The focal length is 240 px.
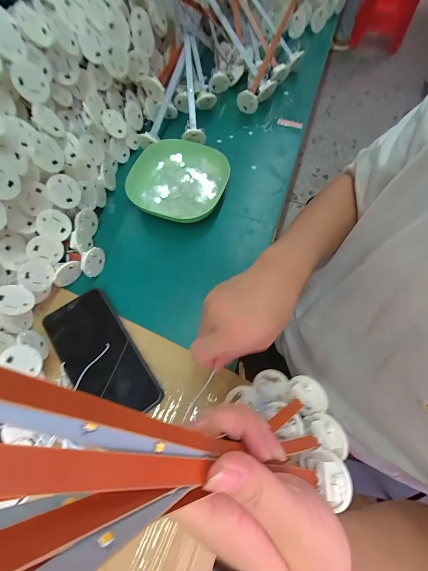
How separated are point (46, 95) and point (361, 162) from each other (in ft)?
1.309

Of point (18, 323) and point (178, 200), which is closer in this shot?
point (18, 323)

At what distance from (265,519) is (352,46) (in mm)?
2852

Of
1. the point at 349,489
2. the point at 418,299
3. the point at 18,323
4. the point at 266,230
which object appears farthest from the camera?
the point at 266,230

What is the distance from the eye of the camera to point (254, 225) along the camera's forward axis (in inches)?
14.44

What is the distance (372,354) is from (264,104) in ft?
1.559

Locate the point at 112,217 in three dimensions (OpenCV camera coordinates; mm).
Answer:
(-155, -103, 369)

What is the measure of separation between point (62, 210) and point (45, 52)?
205mm

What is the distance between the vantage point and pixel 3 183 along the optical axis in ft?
0.784

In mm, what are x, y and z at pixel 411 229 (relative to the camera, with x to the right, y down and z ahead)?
(167, -47, 205)

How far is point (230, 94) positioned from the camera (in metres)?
0.480

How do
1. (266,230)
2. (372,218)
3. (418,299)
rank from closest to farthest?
(418,299), (372,218), (266,230)

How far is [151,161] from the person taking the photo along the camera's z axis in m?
0.396

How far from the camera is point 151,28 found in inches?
15.57

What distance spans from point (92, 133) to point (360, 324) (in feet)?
1.402

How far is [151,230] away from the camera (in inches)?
13.95

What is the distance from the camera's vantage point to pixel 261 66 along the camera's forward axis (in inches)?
17.98

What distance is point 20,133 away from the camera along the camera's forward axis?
0.920 feet

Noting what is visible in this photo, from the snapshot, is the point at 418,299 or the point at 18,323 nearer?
the point at 418,299

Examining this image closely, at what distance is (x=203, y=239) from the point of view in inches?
14.34

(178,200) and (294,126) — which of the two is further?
(294,126)

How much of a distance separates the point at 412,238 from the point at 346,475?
0.195 meters

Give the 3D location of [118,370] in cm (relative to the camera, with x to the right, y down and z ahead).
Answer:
(-10.6, 9.4, 27.1)
